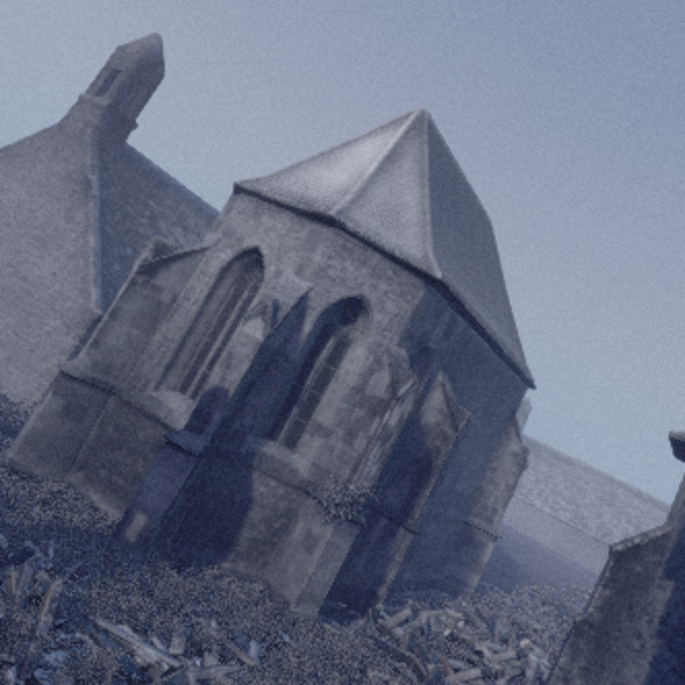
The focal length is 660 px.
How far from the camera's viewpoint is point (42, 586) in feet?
33.2

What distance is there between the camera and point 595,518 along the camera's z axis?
63.1 metres

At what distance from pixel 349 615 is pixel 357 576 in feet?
2.96

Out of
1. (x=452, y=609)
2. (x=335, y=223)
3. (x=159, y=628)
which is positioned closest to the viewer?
(x=159, y=628)

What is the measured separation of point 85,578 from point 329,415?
17.3ft

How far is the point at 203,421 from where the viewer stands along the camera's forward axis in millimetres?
13234

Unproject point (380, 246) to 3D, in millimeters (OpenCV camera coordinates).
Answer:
(910, -2155, 14574)

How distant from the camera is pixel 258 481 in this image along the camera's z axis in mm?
14416

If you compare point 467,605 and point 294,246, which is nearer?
point 294,246

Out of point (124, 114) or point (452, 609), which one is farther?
point (124, 114)

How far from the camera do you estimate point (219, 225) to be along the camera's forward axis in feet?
52.0

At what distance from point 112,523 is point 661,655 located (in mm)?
11994

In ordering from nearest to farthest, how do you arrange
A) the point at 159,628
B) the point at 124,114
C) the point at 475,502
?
1. the point at 159,628
2. the point at 475,502
3. the point at 124,114

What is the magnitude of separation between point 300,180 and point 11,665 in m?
10.8

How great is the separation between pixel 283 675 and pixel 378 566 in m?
5.85

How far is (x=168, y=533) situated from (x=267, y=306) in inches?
185

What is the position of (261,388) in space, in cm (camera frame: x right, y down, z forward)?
(-156, 90, 1437)

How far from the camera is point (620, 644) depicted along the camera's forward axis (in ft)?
50.8

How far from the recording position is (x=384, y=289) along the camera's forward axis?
14847 mm

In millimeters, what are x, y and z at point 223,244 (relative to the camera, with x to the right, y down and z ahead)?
(-2559, -2278, 15526)

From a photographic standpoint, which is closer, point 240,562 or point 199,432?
point 199,432

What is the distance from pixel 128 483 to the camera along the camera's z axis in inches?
580

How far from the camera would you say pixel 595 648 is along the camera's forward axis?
51.2 ft
